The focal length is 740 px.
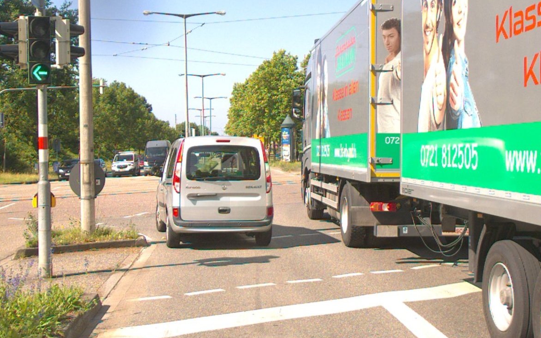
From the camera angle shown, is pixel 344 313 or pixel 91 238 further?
pixel 91 238

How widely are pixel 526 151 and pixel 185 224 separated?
6856mm

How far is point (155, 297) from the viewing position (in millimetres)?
7939

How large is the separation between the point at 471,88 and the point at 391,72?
3.77m

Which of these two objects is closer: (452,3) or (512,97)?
(512,97)

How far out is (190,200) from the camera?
37.9 feet

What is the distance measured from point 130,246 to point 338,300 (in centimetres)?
536

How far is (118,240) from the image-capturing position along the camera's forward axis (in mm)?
12195

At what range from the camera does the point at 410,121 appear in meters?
8.31

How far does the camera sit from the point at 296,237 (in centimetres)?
1361

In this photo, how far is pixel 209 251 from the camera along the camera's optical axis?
11803 millimetres

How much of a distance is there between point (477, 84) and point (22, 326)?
161 inches

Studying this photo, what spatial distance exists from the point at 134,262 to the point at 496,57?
251 inches

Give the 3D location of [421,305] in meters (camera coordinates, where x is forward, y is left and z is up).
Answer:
(7.70, -1.54, -1.33)

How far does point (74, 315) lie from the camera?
638 centimetres

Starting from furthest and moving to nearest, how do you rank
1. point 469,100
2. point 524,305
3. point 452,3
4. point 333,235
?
point 333,235 > point 452,3 > point 469,100 > point 524,305

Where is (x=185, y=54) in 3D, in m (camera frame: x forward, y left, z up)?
(47.94, 5.53, 7.10)

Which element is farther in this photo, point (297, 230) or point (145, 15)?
point (145, 15)

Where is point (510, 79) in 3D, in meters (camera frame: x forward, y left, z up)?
(5.65, -1.80, 0.64)

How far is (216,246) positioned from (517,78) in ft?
24.7

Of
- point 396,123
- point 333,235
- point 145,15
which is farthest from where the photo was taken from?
point 145,15

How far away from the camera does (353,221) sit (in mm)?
12264

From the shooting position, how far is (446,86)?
723 cm
